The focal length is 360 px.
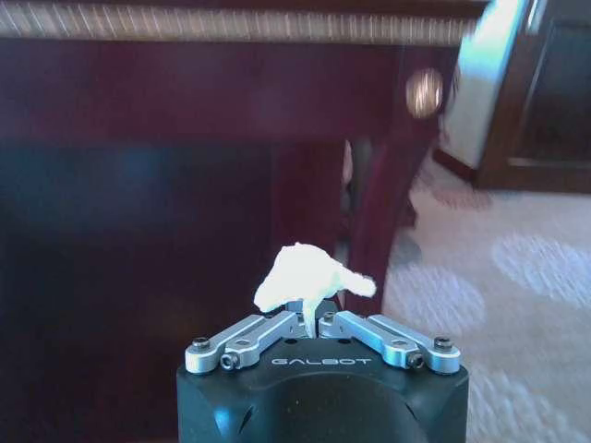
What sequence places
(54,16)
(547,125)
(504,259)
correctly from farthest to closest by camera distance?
(547,125) → (504,259) → (54,16)

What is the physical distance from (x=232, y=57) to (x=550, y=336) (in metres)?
1.163

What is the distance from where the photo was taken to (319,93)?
0.410m

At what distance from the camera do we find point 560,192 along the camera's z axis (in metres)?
1.893

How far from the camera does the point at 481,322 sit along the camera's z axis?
1079 mm

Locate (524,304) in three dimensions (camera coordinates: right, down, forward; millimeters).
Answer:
(752, 259, 1153)

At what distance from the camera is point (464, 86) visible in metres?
2.015

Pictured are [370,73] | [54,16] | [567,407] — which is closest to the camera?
[54,16]

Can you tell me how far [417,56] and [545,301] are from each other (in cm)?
112.3

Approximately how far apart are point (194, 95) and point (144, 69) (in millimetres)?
54

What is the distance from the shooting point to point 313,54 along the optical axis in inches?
15.20

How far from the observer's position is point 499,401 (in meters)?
0.860

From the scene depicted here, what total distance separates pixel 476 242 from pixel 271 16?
1.380 metres

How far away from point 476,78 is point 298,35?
1920mm

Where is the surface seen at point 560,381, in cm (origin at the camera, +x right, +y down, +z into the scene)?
(68.5, 40.2, 91.0)

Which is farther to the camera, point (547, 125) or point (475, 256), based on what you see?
point (547, 125)

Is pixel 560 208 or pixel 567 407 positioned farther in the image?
pixel 560 208

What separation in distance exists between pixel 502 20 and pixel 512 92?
35.4 centimetres

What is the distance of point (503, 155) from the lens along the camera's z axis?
1.833 m

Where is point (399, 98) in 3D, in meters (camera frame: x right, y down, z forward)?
(0.127, -0.148, 0.424)

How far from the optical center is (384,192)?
1.701 feet

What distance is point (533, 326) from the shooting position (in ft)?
3.521

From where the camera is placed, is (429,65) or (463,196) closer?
(429,65)
